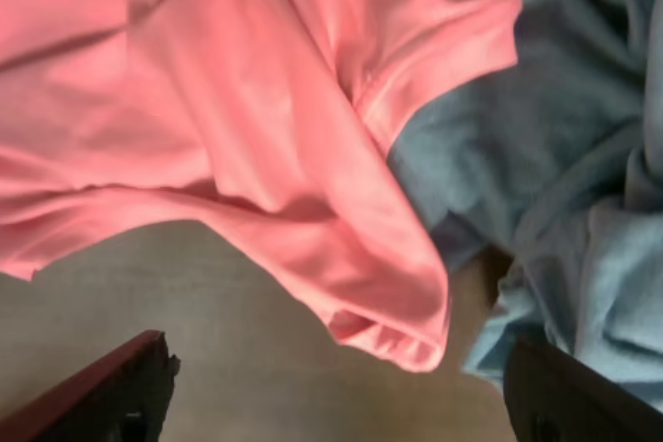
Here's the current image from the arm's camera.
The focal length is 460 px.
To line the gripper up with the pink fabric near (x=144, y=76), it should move 9.7 centimeters left and 2.6 centimeters up.
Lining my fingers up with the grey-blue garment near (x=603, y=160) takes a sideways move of 9.2 centimeters right.
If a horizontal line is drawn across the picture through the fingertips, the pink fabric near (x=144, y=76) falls above it.
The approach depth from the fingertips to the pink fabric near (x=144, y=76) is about 15.9 centimeters.
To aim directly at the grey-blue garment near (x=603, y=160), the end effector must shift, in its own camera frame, up.
